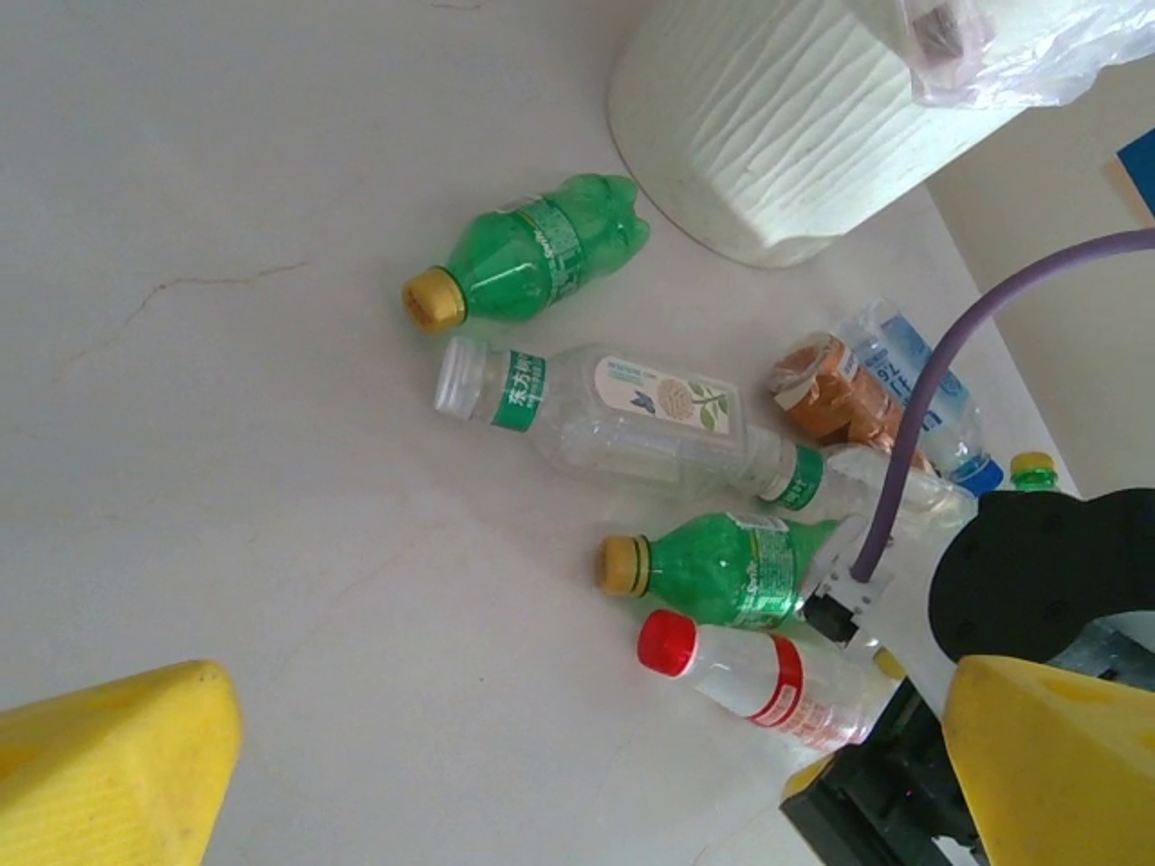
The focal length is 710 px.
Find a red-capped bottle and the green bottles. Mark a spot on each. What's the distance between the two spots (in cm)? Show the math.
Red-capped bottle: at (758, 672), depth ≈ 35.2 cm
Green bottles: at (722, 563), depth ≈ 35.7 cm
Difference in the image plane ≈ 5.6 cm
Depth difference = 35.7 - 35.2 = 0.5 cm
Distance = √(difference in the image plane² + depth difference²) = √(5.6² + 0.5²) = 5.6 cm
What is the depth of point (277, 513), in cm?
31.4
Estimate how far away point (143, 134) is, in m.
0.354
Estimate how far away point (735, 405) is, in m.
0.386
